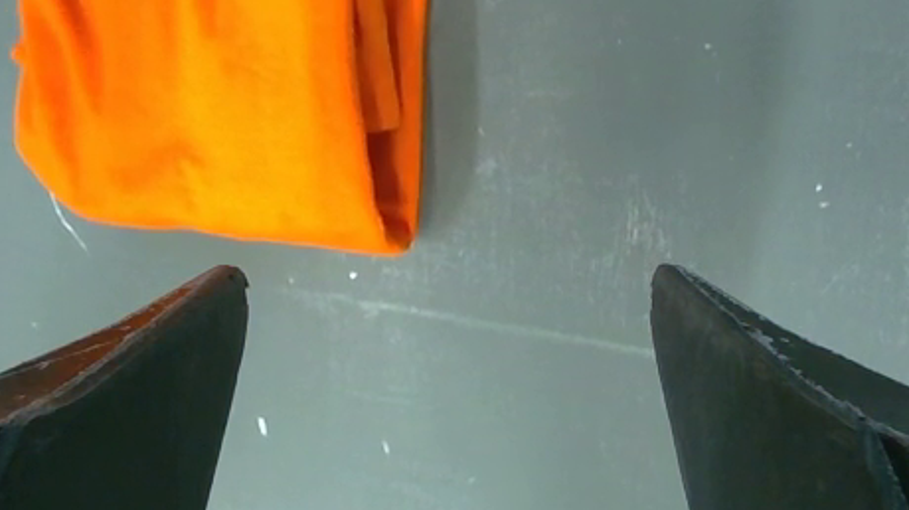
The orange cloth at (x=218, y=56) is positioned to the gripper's left.
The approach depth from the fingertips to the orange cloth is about 12 cm.
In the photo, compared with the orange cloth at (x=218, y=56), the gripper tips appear lower.
